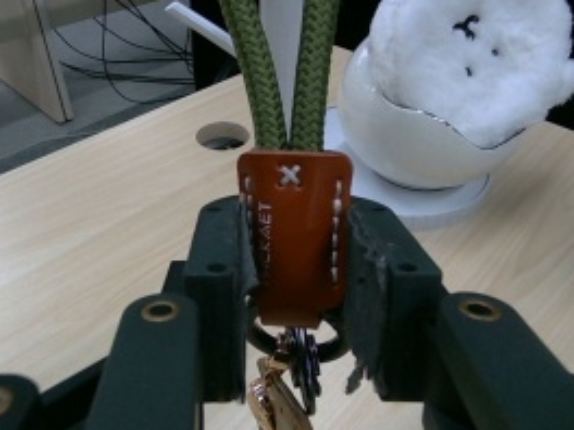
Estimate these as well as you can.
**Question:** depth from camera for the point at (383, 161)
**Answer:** Depth: 339 millimetres.

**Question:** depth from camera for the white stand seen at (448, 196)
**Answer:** Depth: 363 millimetres.

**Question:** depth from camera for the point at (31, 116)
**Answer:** Depth: 1605 millimetres.

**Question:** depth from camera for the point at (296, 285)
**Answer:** Depth: 94 millimetres.

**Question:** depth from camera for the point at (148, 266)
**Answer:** Depth: 311 millimetres.

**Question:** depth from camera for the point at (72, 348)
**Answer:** Depth: 261 millimetres.

